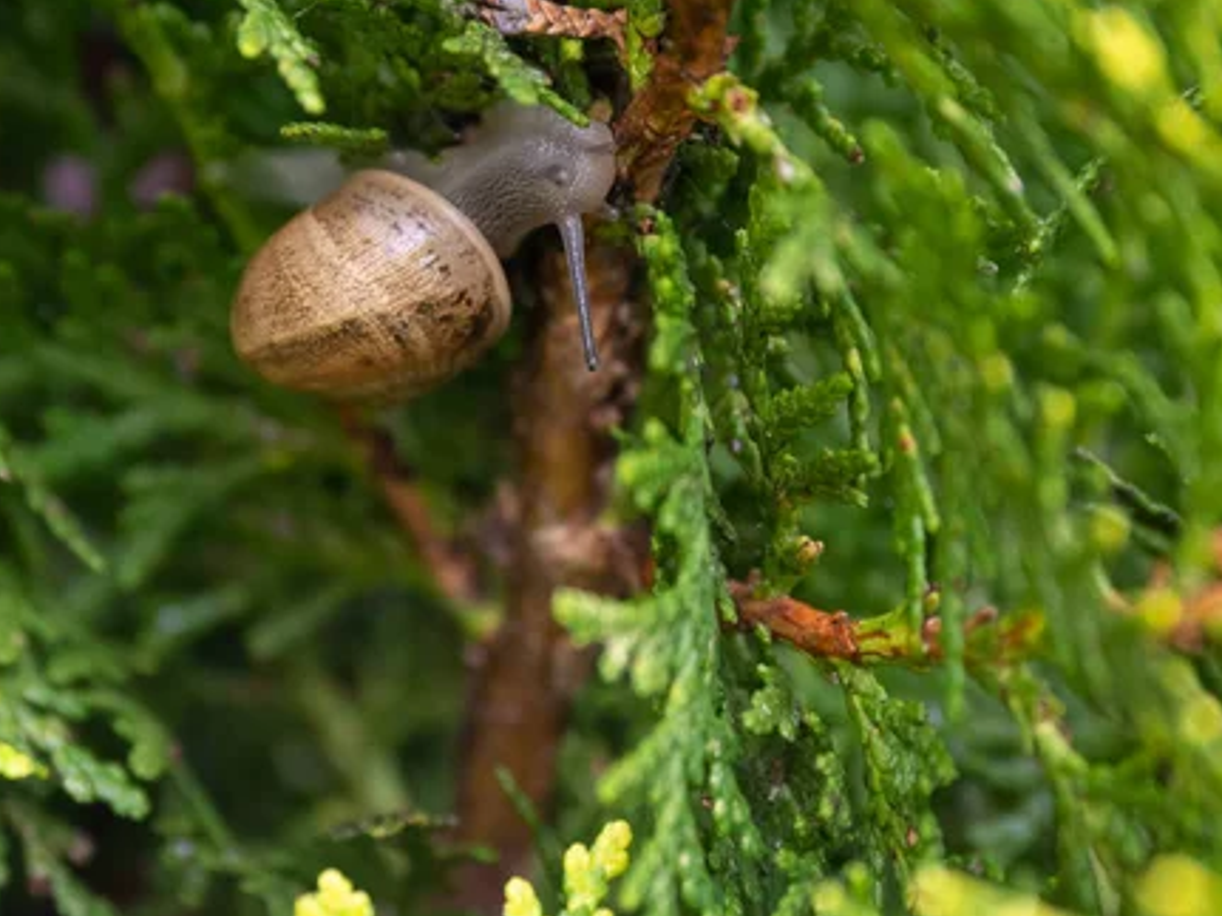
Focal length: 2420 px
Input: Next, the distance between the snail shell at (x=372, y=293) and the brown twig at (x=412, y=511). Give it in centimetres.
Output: The distance of the snail shell at (x=372, y=293) from the brown twig at (x=412, y=511) is about 3.6 centimeters.
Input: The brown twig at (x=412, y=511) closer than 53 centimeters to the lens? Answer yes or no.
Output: yes
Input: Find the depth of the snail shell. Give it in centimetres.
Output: The depth of the snail shell is 20.9 centimeters.
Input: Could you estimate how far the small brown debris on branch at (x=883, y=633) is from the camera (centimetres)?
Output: The small brown debris on branch at (x=883, y=633) is at a depth of 18.4 centimeters.
